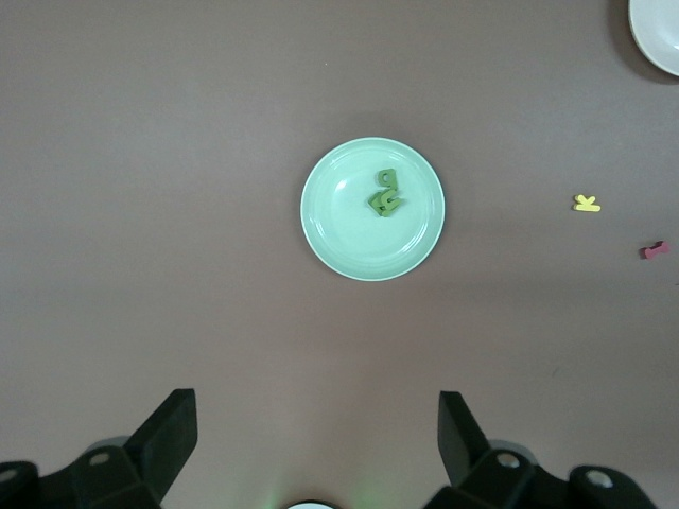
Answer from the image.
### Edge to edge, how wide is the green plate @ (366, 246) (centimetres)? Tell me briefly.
That'd be about 20.0 centimeters.

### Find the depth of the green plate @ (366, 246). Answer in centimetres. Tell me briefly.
Depth: 60.5 centimeters.

